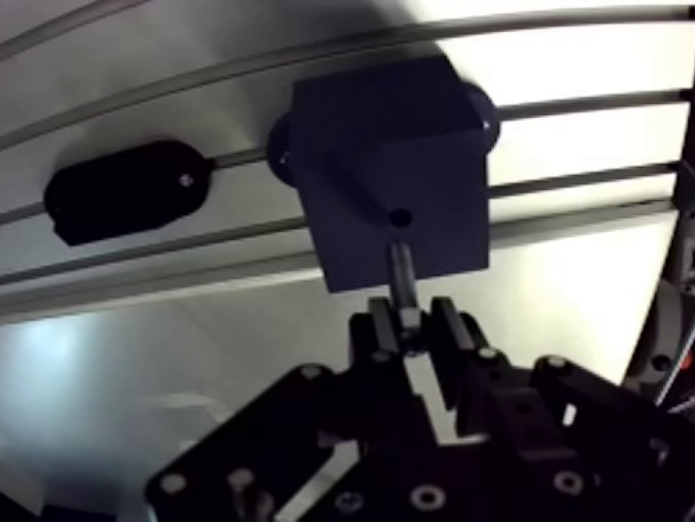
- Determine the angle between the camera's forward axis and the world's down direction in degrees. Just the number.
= 41
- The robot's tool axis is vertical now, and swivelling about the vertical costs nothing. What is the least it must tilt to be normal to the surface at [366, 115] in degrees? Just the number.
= 86
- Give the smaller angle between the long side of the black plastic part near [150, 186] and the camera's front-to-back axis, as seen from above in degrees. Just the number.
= 83
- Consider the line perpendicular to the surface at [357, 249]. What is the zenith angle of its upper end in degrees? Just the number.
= 2
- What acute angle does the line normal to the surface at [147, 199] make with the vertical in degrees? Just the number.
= 21
